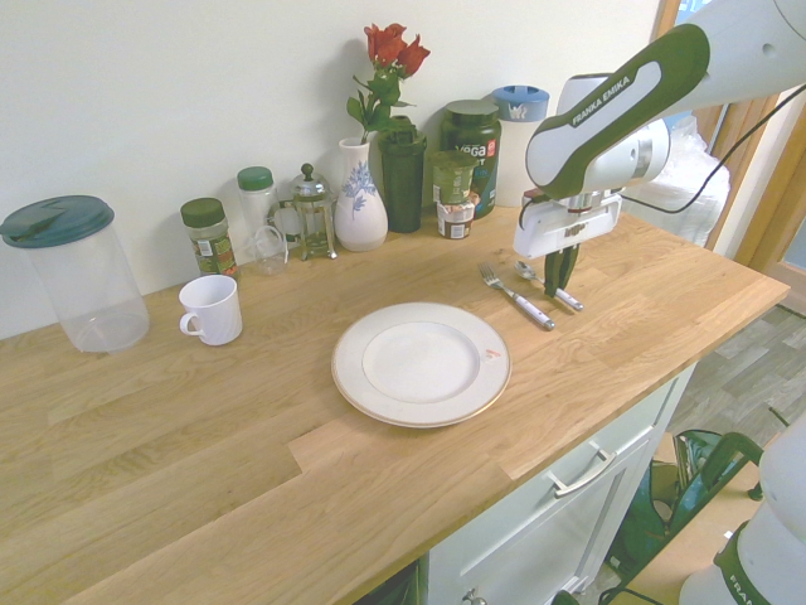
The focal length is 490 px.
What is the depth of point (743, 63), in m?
0.407
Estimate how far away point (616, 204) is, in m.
0.789
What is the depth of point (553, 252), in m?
0.790
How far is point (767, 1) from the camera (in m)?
0.380
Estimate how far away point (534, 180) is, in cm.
61.6
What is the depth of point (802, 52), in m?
0.383
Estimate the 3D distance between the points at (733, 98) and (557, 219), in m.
0.312
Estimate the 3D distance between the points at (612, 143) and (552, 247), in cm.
26.3
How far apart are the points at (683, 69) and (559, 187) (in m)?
0.183
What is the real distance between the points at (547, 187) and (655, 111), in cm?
15.5
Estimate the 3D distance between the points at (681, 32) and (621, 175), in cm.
19.2
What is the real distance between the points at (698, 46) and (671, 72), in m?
0.026
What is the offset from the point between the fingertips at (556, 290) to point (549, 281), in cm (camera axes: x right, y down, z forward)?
-1.6, -1.5, -1.6
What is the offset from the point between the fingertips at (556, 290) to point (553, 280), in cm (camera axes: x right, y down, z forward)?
-1.3, -1.6, -2.7
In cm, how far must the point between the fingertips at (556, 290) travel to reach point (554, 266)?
6.4
